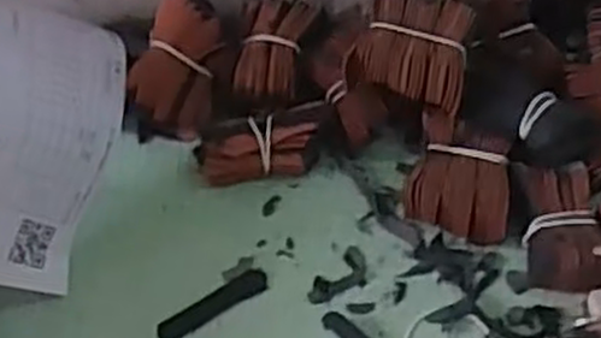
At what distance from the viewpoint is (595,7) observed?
57.2 centimetres

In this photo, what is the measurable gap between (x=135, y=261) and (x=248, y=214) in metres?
0.070

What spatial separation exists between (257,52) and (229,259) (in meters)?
0.126

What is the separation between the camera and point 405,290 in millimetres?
519

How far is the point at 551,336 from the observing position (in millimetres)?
493

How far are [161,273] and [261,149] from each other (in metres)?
0.091

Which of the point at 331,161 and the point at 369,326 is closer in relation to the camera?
the point at 369,326

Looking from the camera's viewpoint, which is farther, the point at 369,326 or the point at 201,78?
the point at 201,78

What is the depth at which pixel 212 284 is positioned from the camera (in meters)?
0.532

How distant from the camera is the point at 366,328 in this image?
1.675ft

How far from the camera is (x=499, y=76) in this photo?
1.747 ft

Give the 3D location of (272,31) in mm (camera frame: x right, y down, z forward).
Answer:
(-17, -85, 568)

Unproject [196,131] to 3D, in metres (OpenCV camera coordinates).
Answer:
(-0.063, -0.023, 0.569)

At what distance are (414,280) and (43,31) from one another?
257 millimetres

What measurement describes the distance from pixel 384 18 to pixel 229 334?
0.670 ft

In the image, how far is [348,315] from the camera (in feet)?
1.689

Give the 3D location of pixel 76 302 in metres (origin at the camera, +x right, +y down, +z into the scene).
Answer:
(-0.125, 0.075, 0.536)

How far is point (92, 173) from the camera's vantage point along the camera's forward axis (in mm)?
548

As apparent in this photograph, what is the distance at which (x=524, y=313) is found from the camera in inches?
19.73

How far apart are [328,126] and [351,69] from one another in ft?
0.135
